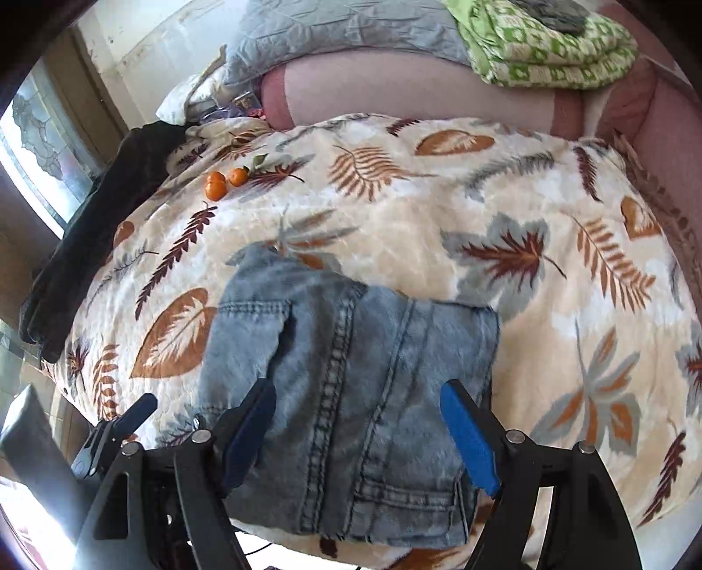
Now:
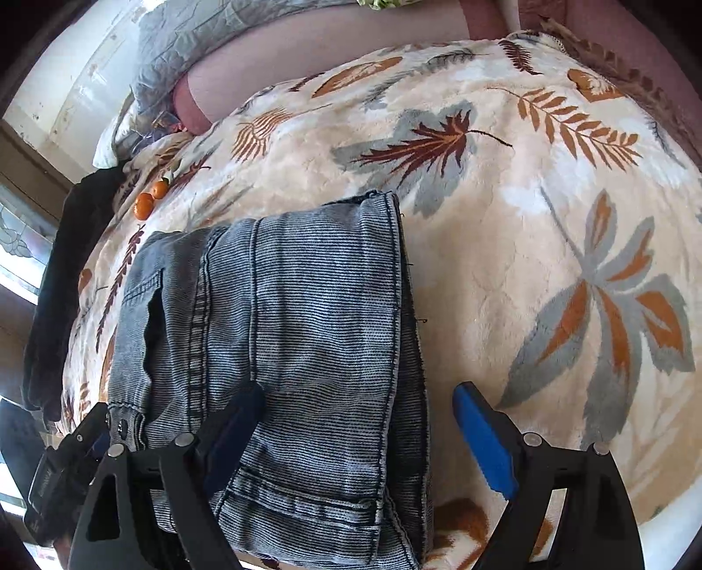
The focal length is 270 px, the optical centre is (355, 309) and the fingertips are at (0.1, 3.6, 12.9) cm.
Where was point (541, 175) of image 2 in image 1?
[579, 309]
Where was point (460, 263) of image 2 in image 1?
[519, 363]
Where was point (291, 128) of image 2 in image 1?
[407, 192]
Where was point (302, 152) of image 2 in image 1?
[416, 223]
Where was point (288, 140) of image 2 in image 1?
[404, 204]
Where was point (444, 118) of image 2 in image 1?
[525, 233]
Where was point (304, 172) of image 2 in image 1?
[417, 244]
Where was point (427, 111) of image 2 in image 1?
[514, 220]
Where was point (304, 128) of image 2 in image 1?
[419, 198]
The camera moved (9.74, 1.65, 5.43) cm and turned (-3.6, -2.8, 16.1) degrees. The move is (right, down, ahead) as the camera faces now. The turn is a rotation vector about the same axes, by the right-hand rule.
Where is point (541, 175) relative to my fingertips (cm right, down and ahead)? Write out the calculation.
Same point in image 1: (579, 309)
Lens distortion: too large to triangulate
Depth by eye ≈ 13.8 cm
Right of the camera ≈ 12.9 cm
Down from the camera ≈ -9.3 cm
Offset = (right, down, depth) - fingertips = (12.9, -9.3, 13.8) - (0.1, 3.6, 12.9) = (12.8, -12.9, 0.9) cm
If I closed now, would that point be between the fingertips? no
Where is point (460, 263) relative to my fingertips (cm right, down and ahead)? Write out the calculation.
Same point in image 1: (519, 363)
Lens distortion: too large to triangulate
Depth by eye ≈ 13.7 cm
Right of the camera ≈ 5.7 cm
Down from the camera ≈ -2.5 cm
Offset = (right, down, depth) - fingertips = (5.7, -2.5, 13.7) - (0.1, 3.6, 12.9) = (5.6, -6.1, 0.8) cm
If I closed now, would that point be between the fingertips? no
